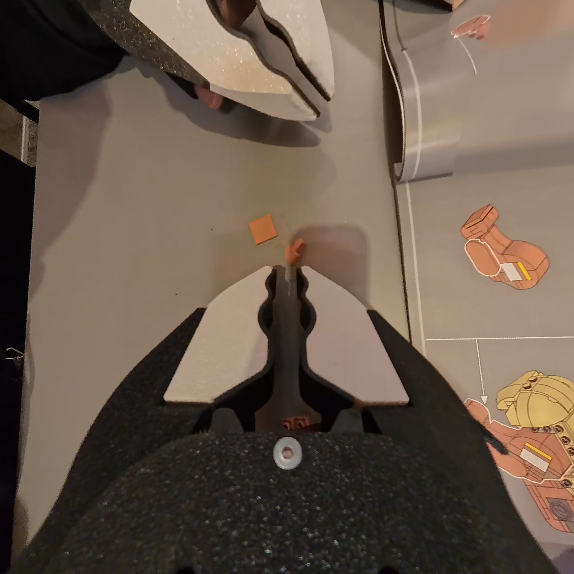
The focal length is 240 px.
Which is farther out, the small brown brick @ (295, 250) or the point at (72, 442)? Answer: The point at (72, 442)
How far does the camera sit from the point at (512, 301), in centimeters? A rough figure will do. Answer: 12 centimeters
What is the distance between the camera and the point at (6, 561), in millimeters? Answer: 182 millimeters
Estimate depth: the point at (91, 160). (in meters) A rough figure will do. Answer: 0.20 meters
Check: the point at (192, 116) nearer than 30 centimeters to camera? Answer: Yes
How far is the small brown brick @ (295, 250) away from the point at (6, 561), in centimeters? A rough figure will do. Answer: 32 centimeters
